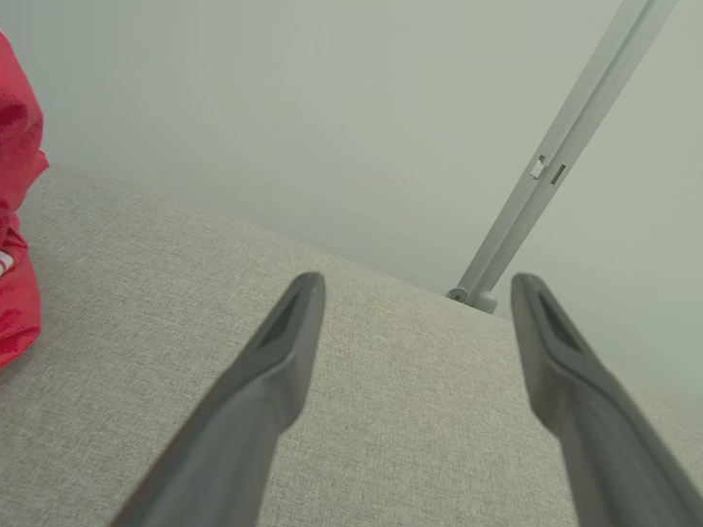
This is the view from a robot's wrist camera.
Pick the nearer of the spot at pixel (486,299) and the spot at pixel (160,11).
The spot at pixel (160,11)
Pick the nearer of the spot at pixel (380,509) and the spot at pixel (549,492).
The spot at pixel (380,509)
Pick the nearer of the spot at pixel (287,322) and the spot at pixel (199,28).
The spot at pixel (287,322)
